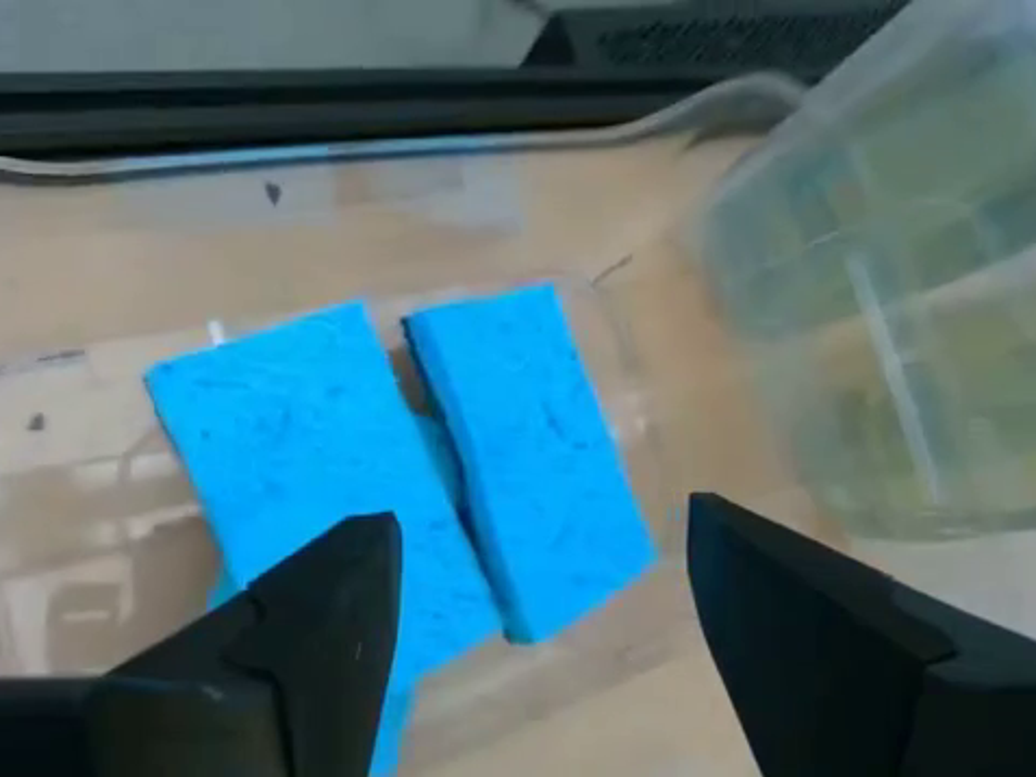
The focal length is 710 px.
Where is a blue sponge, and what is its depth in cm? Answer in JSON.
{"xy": [565, 550], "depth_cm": 21.5}
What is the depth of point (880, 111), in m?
0.203
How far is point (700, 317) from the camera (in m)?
0.285
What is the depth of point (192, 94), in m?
0.211
